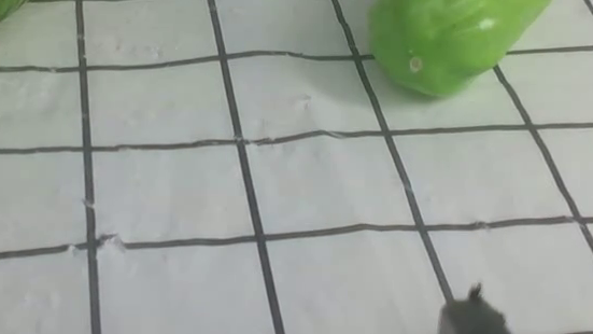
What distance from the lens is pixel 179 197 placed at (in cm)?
28.6

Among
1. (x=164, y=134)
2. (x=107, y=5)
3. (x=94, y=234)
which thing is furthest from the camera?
(x=107, y=5)

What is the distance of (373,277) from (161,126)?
8.3 centimetres

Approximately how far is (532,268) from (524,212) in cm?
2.1

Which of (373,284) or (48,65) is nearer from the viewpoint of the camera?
(373,284)

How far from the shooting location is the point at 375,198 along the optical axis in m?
0.30

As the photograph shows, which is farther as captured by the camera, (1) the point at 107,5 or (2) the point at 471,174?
(1) the point at 107,5

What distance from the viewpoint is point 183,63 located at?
32.9 cm

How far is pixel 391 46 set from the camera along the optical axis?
0.31 meters

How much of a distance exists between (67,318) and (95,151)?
6.2cm

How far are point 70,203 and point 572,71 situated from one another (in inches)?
7.13

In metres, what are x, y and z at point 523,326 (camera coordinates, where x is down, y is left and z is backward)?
(0.042, -0.060, -0.270)

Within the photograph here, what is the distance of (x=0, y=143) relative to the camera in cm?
29.2

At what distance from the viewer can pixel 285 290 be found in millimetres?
268

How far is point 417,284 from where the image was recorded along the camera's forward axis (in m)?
0.28

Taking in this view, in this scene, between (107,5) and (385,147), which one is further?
(107,5)

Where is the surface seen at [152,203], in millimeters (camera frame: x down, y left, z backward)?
(11, 42, -283)

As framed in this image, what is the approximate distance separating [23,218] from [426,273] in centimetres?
11.5

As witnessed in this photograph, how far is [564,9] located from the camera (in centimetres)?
37.7

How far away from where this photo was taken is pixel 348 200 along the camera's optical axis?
0.29 meters

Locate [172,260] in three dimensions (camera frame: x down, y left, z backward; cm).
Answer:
(2.6, 3.4, -26.9)

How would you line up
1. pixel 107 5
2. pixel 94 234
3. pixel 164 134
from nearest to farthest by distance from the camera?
pixel 94 234
pixel 164 134
pixel 107 5

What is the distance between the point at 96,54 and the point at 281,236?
0.320 ft
